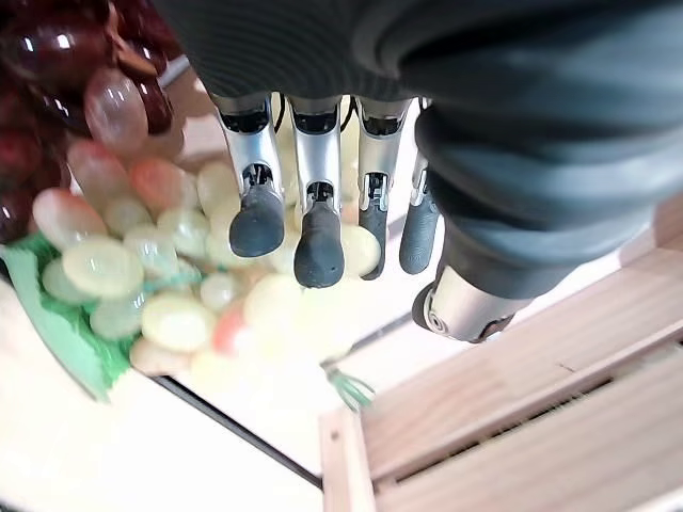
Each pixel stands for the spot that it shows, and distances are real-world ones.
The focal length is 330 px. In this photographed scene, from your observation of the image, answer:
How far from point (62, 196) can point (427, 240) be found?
0.14 meters

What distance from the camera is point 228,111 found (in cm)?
9.8

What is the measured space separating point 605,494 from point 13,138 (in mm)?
313

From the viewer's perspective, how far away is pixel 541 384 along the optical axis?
23.3 centimetres

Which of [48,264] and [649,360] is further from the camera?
[649,360]

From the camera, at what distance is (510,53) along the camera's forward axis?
0.04 metres

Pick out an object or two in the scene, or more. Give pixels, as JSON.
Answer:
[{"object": "green grapes", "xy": [138, 287]}]

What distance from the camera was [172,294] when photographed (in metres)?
0.15

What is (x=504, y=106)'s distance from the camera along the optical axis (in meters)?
0.04

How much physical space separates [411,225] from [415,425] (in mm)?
197

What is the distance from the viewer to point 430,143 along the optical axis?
0.05 metres

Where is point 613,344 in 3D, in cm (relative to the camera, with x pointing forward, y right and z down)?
(22.6, 17.8, 4.6)

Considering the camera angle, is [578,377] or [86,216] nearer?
[86,216]

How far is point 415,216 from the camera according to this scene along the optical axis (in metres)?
0.12

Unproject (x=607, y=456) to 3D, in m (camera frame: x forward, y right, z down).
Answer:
(0.185, 0.143, 0.099)

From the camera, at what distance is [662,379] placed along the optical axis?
0.20 metres

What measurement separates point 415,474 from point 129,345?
20.0 cm

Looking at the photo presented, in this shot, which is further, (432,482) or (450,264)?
(432,482)
